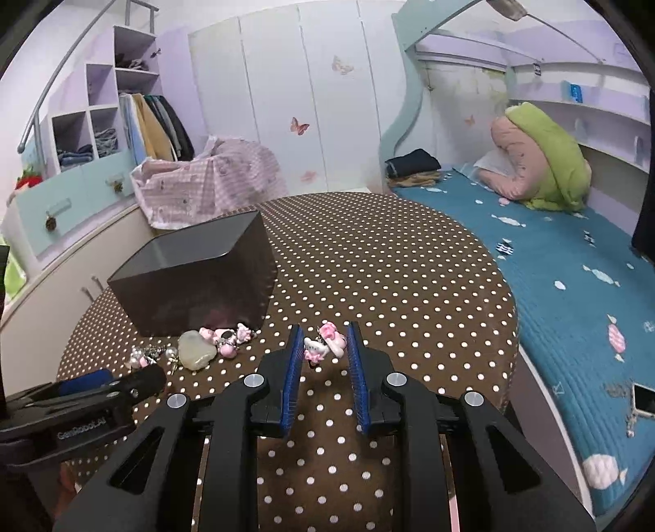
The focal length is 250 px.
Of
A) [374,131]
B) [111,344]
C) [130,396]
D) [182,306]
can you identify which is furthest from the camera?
[374,131]

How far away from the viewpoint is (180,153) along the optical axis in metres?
1.274

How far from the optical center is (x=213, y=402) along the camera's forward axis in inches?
2.55

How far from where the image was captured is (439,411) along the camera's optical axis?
6.1cm

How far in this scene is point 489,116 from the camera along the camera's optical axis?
1324 mm

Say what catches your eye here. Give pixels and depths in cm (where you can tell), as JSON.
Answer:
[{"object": "blue cover", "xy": [573, 287]}, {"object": "box", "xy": [193, 278], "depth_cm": 16.5}]

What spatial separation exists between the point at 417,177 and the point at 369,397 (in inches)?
60.12

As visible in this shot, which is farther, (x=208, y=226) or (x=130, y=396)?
(x=208, y=226)

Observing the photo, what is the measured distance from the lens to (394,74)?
125.2 cm

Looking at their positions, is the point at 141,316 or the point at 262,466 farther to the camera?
the point at 141,316

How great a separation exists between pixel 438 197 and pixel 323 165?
809 mm

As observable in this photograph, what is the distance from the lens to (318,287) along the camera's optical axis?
228mm

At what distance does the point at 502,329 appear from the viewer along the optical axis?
5.46 inches

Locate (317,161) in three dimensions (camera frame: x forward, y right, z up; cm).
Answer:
(160.1, -3.7, 74.7)

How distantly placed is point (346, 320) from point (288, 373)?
0.356 feet

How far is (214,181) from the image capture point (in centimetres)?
90.2

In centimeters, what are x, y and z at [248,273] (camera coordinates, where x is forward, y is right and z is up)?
(18.4, -5.6, -0.1)

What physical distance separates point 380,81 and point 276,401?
182.4cm
